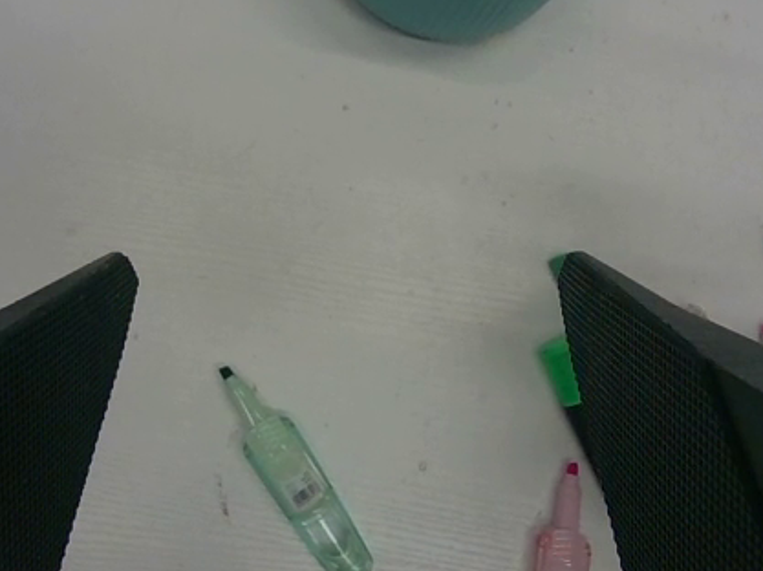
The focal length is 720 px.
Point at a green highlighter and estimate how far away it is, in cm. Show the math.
Location: (286, 467)
Opposite edges: (269, 490), (315, 460)
Size in pixels = √((315 - 269)² + (490 - 460)²) = 55 px
Actual size ≈ 2.5 cm
Depth = focal length × actual size / size in pixels = 720 × 2.5 / 55 = 32.7 cm
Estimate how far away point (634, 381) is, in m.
0.114
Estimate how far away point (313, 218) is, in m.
0.374
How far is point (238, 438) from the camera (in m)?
0.341
